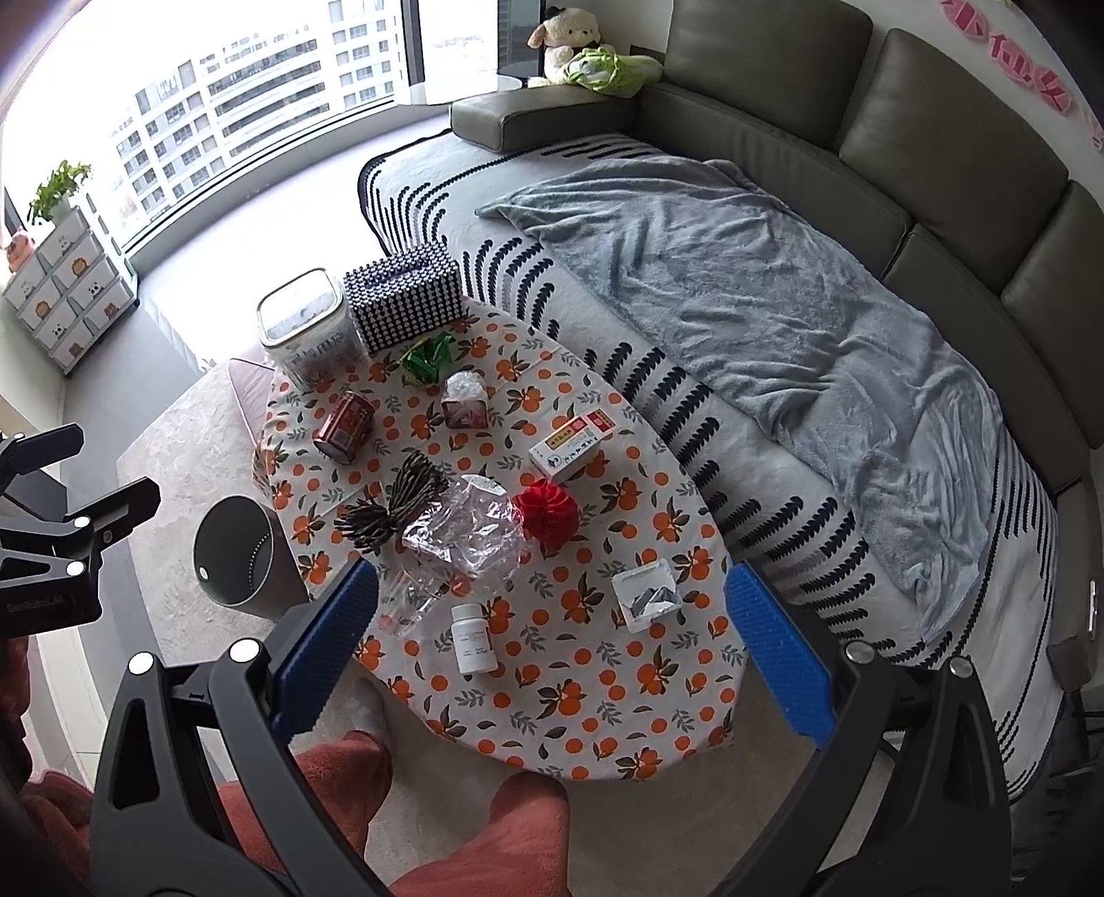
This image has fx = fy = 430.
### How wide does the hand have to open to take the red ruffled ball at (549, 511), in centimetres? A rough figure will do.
Around 7 cm.

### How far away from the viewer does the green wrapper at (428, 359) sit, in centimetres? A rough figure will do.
Around 62 cm.

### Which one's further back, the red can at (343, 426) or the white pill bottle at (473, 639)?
The red can.

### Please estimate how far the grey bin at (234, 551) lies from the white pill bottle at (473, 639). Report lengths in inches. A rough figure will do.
Around 27 in.

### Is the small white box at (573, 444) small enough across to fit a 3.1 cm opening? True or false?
False.

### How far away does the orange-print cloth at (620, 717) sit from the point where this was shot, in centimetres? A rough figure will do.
Around 44 cm.

